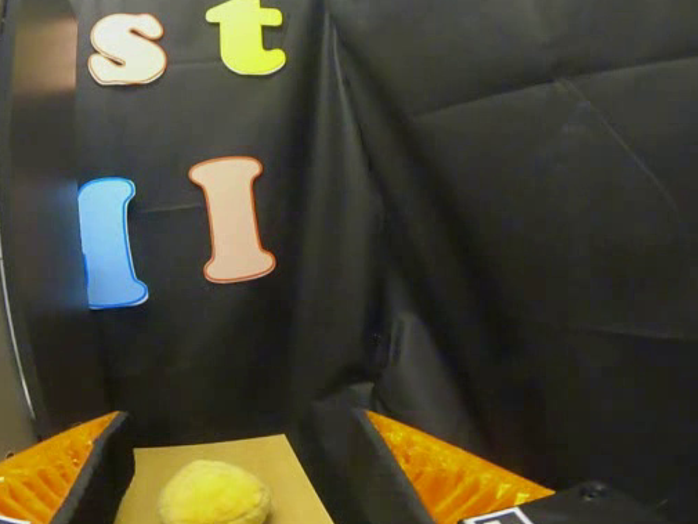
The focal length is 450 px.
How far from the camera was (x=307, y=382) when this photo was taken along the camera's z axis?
1.005 meters

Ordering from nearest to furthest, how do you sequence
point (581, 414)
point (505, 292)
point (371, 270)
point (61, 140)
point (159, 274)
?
point (61, 140), point (581, 414), point (505, 292), point (159, 274), point (371, 270)

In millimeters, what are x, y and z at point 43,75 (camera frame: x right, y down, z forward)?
(-339, -246, 374)

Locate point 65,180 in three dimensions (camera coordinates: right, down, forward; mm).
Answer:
(-374, -122, 492)

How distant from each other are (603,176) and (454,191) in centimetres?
29.1

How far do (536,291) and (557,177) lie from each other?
7.35 inches

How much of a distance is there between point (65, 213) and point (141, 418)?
593mm

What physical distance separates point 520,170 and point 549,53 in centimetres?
20.4

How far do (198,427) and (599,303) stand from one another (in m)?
0.846

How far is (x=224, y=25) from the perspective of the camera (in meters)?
0.910

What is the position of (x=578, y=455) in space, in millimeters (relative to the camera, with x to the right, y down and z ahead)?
(377, 335, 560)

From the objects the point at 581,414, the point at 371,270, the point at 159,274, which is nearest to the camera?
the point at 581,414

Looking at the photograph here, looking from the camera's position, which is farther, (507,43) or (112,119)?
(112,119)

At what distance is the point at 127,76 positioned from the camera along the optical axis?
2.656 feet

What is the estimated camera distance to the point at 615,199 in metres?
0.498

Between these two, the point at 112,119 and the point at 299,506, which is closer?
the point at 299,506

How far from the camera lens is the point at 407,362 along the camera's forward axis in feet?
3.161

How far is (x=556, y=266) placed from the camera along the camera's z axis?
1.935ft

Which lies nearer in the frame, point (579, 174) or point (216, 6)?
point (579, 174)

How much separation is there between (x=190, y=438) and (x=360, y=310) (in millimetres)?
515

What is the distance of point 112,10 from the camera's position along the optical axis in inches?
31.01

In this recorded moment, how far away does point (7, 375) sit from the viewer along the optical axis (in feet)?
0.941

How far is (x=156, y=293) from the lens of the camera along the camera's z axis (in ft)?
2.797
